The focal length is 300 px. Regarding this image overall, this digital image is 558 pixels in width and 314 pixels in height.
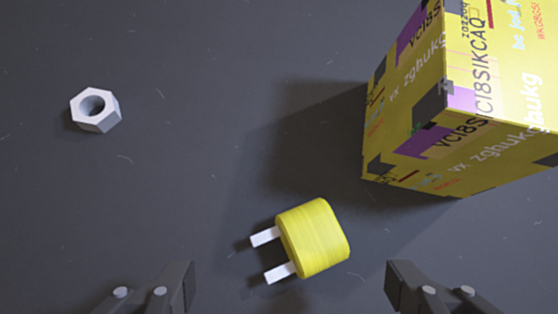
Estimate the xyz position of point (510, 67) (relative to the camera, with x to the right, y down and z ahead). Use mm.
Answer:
(105, -40, 140)

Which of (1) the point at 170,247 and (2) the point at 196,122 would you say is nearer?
(1) the point at 170,247

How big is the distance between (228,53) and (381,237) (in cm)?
17.9

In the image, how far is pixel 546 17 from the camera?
156 millimetres

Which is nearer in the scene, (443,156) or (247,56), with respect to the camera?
(443,156)

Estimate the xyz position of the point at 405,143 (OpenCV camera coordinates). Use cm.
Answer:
(6.7, -0.7, 16.1)

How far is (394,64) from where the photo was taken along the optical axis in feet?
0.652

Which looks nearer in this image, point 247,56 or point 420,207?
point 420,207

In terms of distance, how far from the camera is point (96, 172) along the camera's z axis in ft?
0.650

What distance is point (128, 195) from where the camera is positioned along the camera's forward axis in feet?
0.641

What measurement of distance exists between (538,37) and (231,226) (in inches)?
7.60

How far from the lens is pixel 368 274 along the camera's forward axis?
0.642ft

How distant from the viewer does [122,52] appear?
0.234 metres

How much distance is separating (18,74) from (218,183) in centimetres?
16.7

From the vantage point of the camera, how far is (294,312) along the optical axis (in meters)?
0.182

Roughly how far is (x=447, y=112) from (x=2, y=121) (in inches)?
10.57

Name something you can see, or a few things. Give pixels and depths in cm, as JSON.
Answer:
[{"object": "box", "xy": [473, 93], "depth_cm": 13.2}, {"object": "charger", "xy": [306, 240], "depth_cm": 17.4}, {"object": "nut", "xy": [89, 104], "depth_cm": 20.9}]

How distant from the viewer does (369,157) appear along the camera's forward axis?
0.684ft
